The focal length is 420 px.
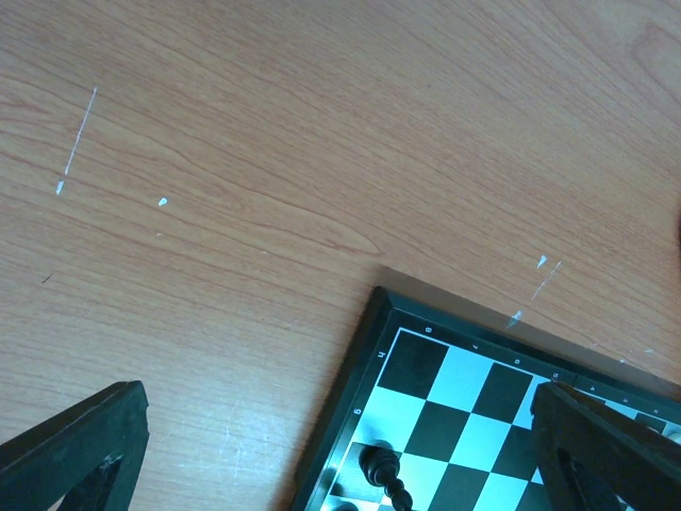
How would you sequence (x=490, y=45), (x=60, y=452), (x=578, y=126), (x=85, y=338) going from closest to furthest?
1. (x=60, y=452)
2. (x=85, y=338)
3. (x=490, y=45)
4. (x=578, y=126)

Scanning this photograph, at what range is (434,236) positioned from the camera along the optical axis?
0.226 metres

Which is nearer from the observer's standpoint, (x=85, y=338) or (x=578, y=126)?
(x=85, y=338)

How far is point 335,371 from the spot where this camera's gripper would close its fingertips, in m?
0.130

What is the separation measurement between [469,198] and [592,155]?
8.7cm

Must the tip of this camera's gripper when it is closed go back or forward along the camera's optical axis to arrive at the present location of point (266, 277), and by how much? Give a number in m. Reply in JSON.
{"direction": "forward", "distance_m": 0.108}

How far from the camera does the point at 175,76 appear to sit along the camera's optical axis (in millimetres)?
176

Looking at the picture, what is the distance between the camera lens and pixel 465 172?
0.224m

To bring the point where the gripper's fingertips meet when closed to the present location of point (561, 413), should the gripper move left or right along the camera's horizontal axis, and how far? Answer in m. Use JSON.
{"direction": "right", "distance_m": 0.044}

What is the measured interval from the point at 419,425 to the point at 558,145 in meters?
0.177

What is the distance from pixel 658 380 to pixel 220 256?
0.318m

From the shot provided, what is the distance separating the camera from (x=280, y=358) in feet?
0.697

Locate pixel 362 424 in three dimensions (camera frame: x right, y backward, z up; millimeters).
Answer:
(13, -214, -86)

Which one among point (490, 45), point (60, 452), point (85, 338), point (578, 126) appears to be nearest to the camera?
point (60, 452)

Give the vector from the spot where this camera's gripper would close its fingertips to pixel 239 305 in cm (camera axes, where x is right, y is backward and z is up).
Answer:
(-4.7, -10.7, 1.1)

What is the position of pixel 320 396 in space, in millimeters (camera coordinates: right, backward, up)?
(-8, -223, -74)

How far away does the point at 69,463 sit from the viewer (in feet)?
0.227

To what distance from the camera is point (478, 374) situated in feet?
0.753

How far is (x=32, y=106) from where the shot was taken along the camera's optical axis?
16.4cm

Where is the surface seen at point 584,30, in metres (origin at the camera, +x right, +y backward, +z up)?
(0.139, -0.230, 0.127)

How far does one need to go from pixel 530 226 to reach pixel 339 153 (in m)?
0.123

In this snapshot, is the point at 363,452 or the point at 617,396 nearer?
the point at 363,452

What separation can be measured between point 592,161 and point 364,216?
0.485ft

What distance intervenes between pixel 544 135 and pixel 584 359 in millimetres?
150

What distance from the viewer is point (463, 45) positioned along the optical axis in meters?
0.211

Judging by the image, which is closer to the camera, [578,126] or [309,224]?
[309,224]

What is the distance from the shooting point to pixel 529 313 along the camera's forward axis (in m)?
0.254
